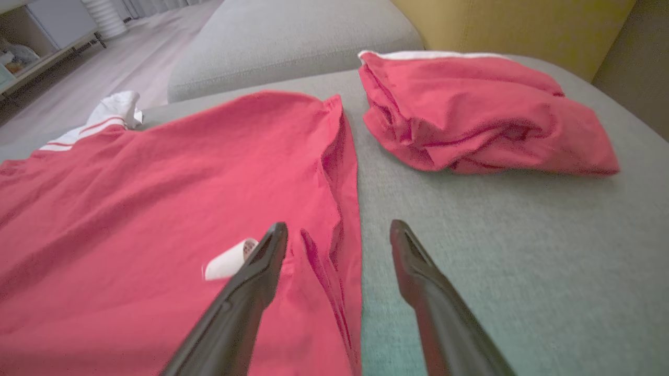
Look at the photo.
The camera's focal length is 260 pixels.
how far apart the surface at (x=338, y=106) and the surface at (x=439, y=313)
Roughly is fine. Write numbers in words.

twenty centimetres

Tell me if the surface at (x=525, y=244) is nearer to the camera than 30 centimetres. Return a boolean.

true

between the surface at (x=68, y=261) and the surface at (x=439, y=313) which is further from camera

the surface at (x=68, y=261)

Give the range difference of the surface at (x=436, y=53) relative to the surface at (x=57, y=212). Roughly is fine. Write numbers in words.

five centimetres

